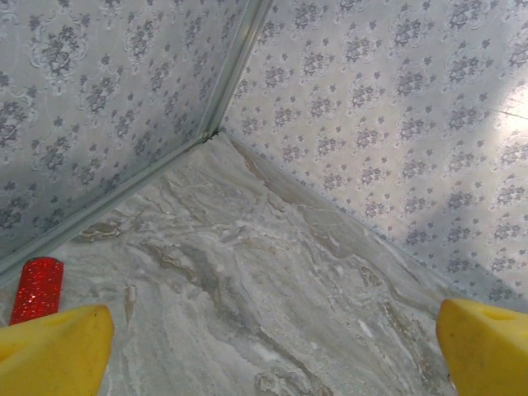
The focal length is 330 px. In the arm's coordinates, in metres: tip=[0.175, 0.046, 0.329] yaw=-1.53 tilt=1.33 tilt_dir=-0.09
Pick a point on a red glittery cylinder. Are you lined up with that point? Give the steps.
Red glittery cylinder: pixel (37, 289)
Going straight down, the gripper lands: below the picture
Error right in the picture ≈ -0.127 m
Error up in the picture ≈ 0.137 m
Picture right, in the arm's axes = (cos(yaw), sin(yaw)) = (cos(-1.53), sin(-1.53)) = (0.041, -0.999)
Picture up, in the arm's axes = (-sin(yaw), cos(yaw)) = (0.999, 0.041)
Move = error right · picture right + error up · picture up = -0.127 · (0.041, -0.999) + 0.137 · (0.999, 0.041) = (0.132, 0.132) m
Target = tip + move = (0.175, 0.046) + (0.132, 0.132) = (0.307, 0.178) m
Length of the move = √(0.132² + 0.132²) = 0.187 m
Lined up (within 0.02 m)? 0.187 ≥ 0.02, so no
